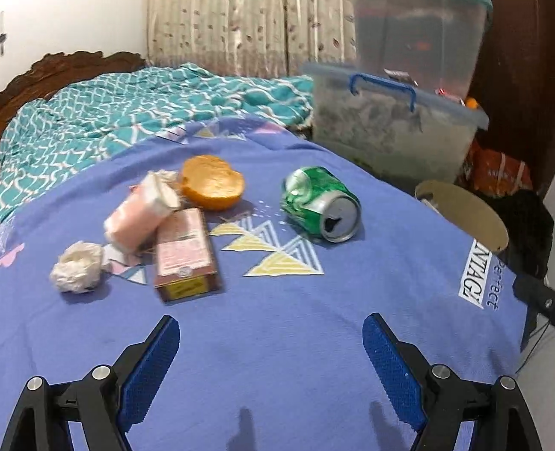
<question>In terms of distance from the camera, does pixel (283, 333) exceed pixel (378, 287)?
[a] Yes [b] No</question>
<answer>b</answer>
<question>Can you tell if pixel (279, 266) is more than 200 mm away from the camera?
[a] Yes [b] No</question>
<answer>a</answer>
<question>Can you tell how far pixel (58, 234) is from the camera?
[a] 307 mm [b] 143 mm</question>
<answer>a</answer>
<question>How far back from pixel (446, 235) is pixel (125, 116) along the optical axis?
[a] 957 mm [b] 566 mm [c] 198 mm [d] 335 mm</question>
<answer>b</answer>
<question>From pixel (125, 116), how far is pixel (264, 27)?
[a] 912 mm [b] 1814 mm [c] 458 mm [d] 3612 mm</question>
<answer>a</answer>
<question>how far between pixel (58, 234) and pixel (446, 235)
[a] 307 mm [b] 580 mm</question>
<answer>b</answer>
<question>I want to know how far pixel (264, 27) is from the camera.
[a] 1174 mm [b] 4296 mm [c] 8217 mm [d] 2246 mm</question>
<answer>a</answer>
